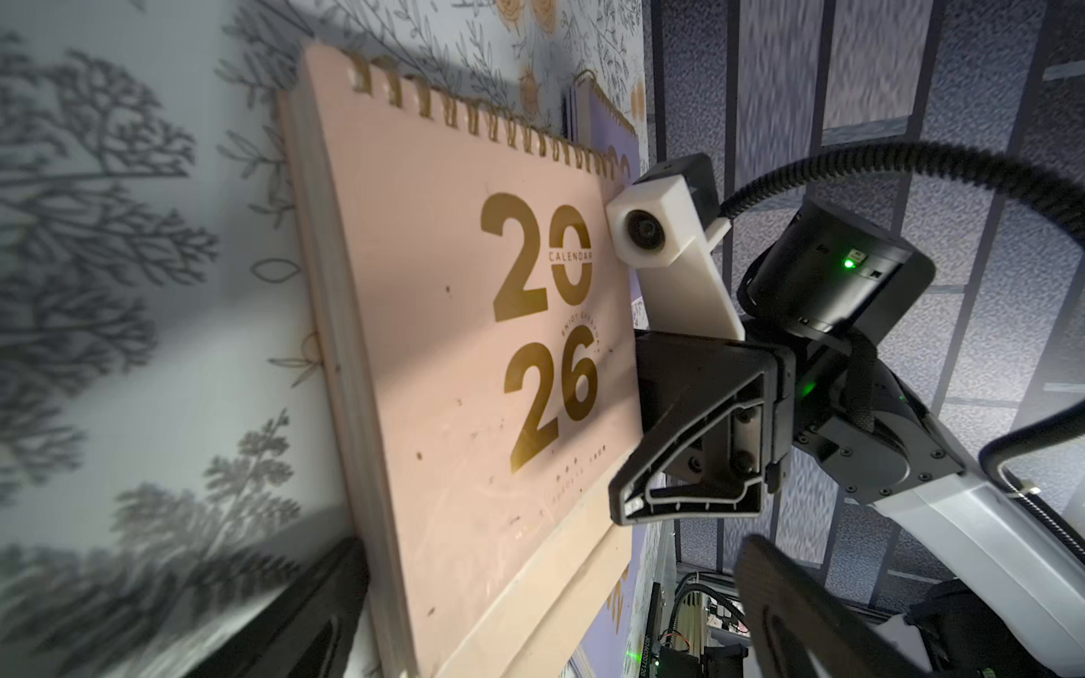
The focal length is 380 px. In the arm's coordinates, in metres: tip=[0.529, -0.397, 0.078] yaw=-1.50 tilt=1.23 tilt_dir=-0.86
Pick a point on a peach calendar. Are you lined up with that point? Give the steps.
Peach calendar: at (446, 527)
Where the gripper would land if lowered vertically: (470, 538)
Error right in the picture ≈ -0.009 m
Error up in the picture ≈ 0.005 m
Picture right, in the arm's axes = (cos(yaw), sin(yaw)) = (cos(-1.50), sin(-1.50)) = (0.071, -0.997)
Picture up, in the arm's axes = (-sin(yaw), cos(yaw)) = (0.997, 0.071)
Move = error right × picture right + error up × picture up = -0.009 × (0.071, -0.997) + 0.005 × (0.997, 0.071) = (0.004, 0.009) m
New position = tip + move = (0.529, -0.397) + (0.004, 0.009) = (0.533, -0.388) m
Distance to move = √(0.004² + 0.009²) = 0.010 m
Lined up (within 0.02 m)? 0.010 < 0.02, so yes
